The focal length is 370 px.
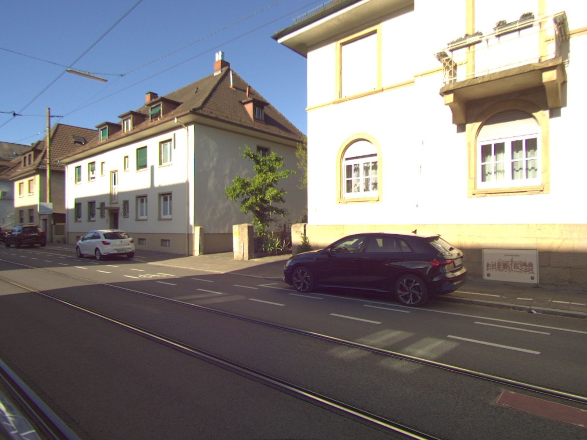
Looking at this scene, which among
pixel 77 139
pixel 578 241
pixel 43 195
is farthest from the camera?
pixel 77 139

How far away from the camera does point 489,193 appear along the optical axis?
30.7 ft

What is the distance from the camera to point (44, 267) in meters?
14.9

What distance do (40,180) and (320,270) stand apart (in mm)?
37281

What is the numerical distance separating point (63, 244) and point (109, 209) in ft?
29.0

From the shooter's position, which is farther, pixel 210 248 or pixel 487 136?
pixel 210 248

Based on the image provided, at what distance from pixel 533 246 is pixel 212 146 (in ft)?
49.9

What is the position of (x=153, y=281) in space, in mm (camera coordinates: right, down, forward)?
(-4167, 1779, 10787)

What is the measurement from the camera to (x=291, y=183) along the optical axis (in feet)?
79.8

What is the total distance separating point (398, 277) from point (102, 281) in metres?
8.11

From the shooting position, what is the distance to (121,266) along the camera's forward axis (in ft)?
52.1

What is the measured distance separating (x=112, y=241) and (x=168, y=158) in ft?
18.9

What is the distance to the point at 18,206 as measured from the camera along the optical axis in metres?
40.0

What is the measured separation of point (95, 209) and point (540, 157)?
87.9 ft

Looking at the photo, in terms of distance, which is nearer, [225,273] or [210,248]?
[225,273]

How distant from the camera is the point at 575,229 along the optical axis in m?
8.26

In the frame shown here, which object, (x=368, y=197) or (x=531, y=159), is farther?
(x=368, y=197)

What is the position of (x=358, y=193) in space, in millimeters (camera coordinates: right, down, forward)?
(2308, -922, 12954)

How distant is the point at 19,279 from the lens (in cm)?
1078

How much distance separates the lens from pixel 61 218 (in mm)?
33238

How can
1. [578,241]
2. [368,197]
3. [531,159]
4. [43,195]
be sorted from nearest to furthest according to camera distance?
[578,241]
[531,159]
[368,197]
[43,195]

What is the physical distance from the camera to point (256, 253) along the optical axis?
1629 cm

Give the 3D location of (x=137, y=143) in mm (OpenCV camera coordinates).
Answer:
(-9683, -4618, 22456)
